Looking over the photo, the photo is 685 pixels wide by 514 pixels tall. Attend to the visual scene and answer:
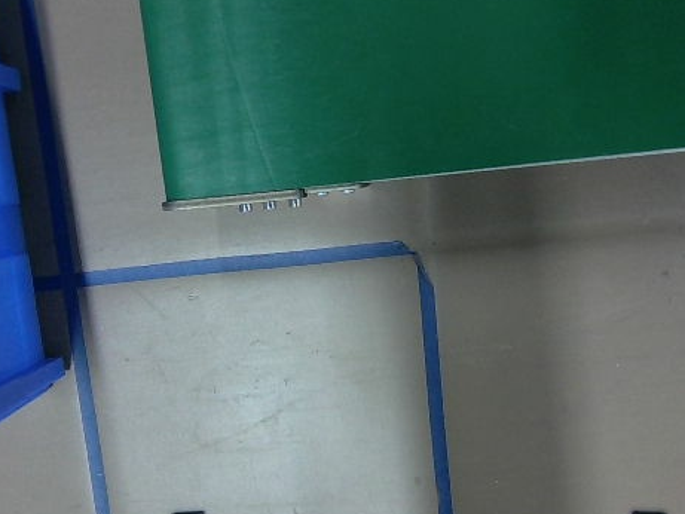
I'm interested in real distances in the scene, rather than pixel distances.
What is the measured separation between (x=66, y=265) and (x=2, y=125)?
9.6 centimetres

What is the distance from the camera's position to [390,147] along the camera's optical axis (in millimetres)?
384

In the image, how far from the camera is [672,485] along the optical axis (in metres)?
0.47

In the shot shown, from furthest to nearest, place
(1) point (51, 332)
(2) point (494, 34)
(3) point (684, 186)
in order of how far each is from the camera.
(1) point (51, 332)
(3) point (684, 186)
(2) point (494, 34)

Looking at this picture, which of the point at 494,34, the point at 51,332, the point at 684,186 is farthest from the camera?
the point at 51,332

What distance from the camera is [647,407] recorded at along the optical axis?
18.23 inches

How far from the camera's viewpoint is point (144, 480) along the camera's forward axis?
0.48m

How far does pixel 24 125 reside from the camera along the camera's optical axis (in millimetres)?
463

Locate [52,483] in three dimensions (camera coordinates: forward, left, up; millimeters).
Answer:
(487, 203, -159)

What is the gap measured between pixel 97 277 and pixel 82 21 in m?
0.17

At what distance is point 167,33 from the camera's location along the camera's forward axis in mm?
385

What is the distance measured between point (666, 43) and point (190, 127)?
0.27 meters

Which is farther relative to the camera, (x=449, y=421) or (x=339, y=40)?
(x=449, y=421)

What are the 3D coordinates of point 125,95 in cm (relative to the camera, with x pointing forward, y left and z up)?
(45.8, 14.1, 10.5)

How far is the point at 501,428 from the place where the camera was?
469 millimetres

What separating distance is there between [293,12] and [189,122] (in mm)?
83

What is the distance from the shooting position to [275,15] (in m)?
0.38

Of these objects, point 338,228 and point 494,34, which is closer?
point 494,34

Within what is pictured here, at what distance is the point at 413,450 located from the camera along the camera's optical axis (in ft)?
1.55

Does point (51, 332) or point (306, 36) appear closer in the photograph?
point (306, 36)

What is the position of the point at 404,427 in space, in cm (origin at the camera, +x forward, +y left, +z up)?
(47.2, -4.3, -11.8)

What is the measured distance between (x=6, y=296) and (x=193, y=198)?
14.3 cm

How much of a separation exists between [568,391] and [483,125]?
20.1 centimetres
